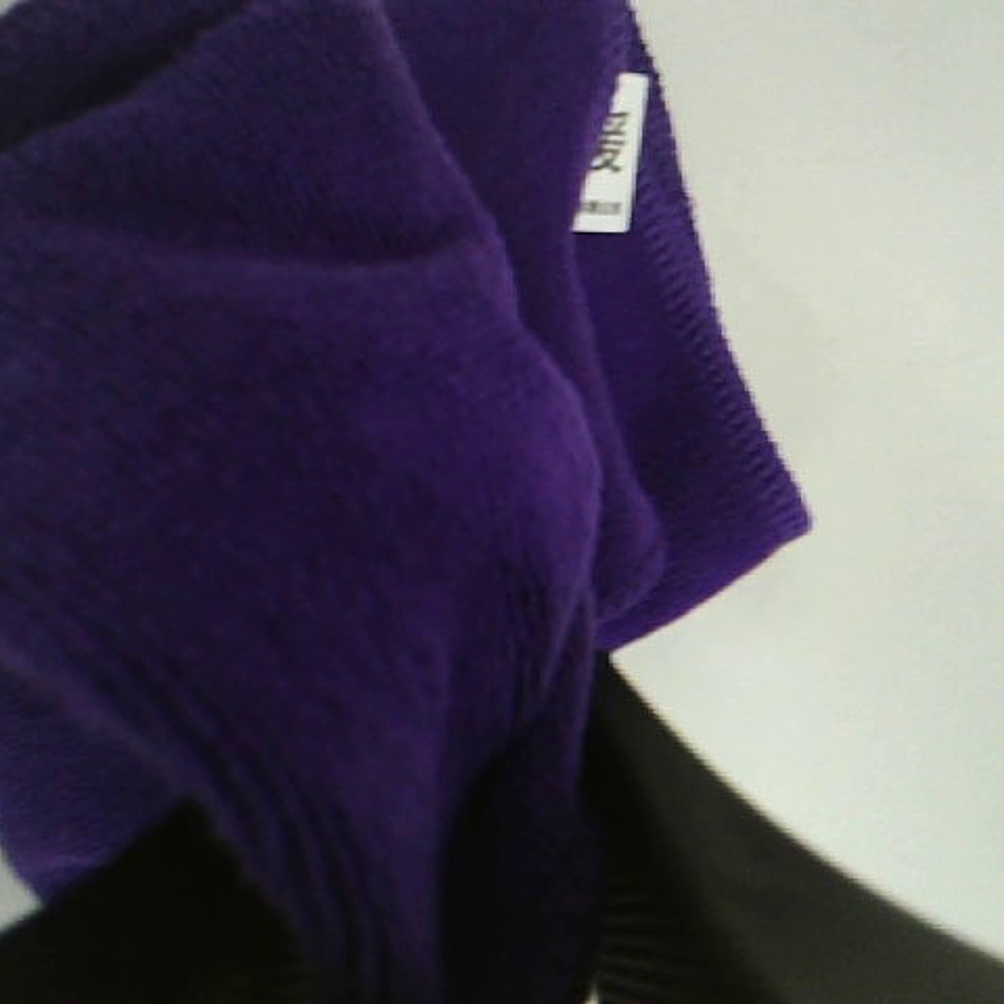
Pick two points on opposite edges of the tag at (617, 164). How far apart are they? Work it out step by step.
Physical span ≈ 2.9 cm
Opposite edges: (601, 232), (641, 72)
Apparent span = √((641 - 601)² + (232 - 72)²) = 165 px
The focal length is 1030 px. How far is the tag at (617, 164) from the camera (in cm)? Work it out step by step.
Depth = focal length · physical span / apparent span = 1030 · 2.9 / 165 = 18.1 cm
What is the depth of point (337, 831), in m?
0.076
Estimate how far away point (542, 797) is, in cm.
9.4
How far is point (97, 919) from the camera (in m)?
0.068
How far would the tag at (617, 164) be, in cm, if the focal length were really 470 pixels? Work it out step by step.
Depth = focal length · physical span / apparent span = 470 · 2.9 / 165 = 8.3 cm
